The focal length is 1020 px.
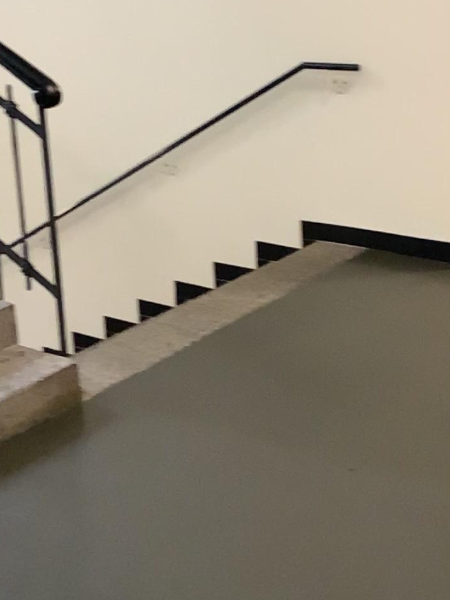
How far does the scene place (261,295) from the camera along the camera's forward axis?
169 inches

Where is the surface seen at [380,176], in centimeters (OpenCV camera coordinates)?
(73, -58, 468)

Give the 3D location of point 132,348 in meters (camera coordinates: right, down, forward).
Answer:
(-0.34, 0.18, 3.83)

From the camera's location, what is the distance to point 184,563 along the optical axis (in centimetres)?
256

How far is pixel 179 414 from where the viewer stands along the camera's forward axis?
3.32m

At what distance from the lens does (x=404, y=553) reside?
2.54m

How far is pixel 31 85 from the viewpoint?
127 inches

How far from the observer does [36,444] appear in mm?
3200

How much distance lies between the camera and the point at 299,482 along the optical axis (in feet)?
9.47

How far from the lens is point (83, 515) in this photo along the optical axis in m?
2.79

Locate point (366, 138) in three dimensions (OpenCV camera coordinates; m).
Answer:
(0.66, -0.75, 4.66)

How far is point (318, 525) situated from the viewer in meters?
2.68
